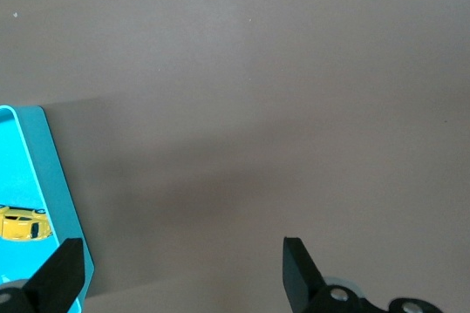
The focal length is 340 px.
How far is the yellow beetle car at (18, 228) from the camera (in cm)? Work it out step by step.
Real span ≈ 5.0 cm
Endpoints: (17, 240), (21, 208)
Span in the image = √((21 − 17)² + (240 − 208)²) = 32 px
Distance = focal length × real span / span in the image = 340 × 5.0 / 32 = 53.1 cm
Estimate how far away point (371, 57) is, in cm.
55.2
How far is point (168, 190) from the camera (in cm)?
57.0
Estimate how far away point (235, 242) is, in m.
0.587
